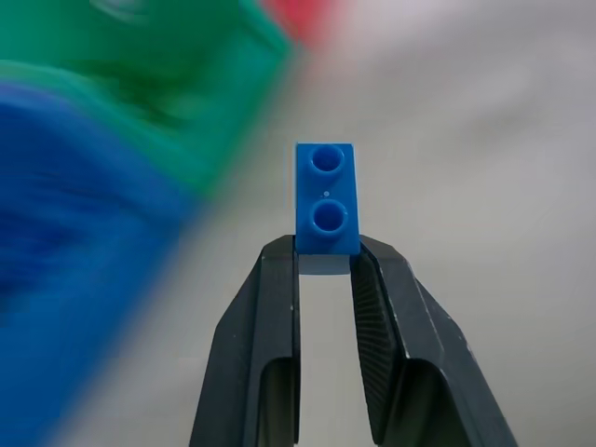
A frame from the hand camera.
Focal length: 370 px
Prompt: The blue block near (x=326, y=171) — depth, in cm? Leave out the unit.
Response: 9.1

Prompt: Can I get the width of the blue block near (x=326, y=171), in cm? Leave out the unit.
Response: 1.4

